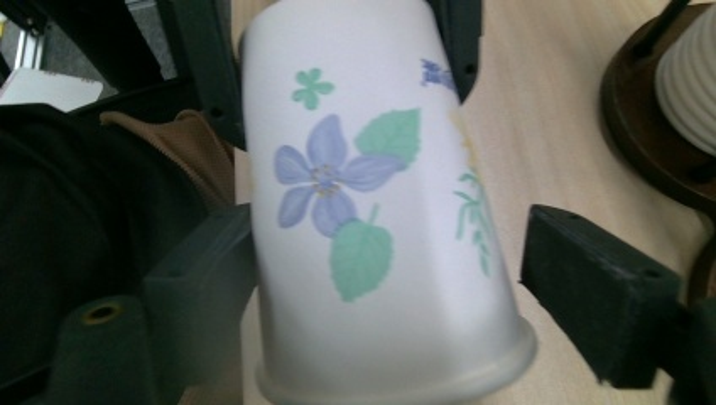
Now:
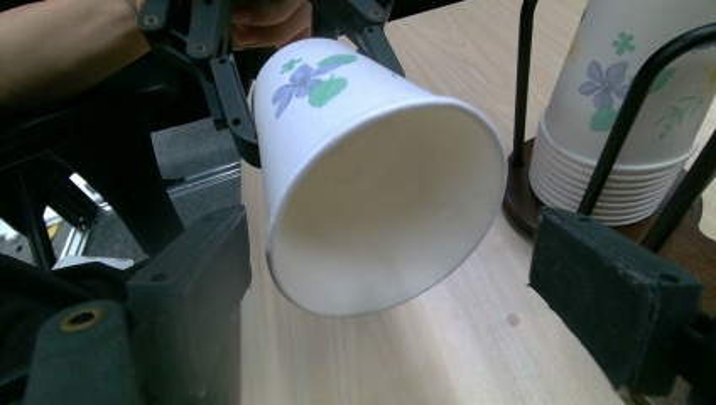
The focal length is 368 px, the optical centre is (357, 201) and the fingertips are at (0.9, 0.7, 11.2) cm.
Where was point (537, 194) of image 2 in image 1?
[662, 105]
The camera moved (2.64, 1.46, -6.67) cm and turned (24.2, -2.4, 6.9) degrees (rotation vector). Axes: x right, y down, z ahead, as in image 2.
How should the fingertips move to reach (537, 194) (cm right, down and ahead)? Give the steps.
In image 1: (662, 105)
Lens distortion: small
With the camera's turn undone = (662, 105) rotated by (-24.2, 2.4, -6.9) degrees = (672, 225)
Shift in x = 672 - 537 = 135 px
Pixels from centre = 672 - 357 = 315 px
Depth = (focal length * move right - pixels from centre * move ahead) / shift = (368 * 2.64 - 315 * (-6.67)) / 135 = (971.52 - (-2101.05)) / 135 = 3072.57 / 135 = 22.8 cm
Right of the camera = (x - centre x) * depth / focal length = (537 - 357) * 22.8 / 368 = 11.2 cm
Down from the camera = (y - centre y) * depth / focal length = (194 - 201) * 22.8 / 368 = -0.4 cm
From the fingertips = (right, down, depth) - fingertips = (11.2, -0.4, 22.8) - (0.9, 0.7, 11.2) = (10.3, -1.1, 11.6) cm
Is that point where the fingertips would close? no
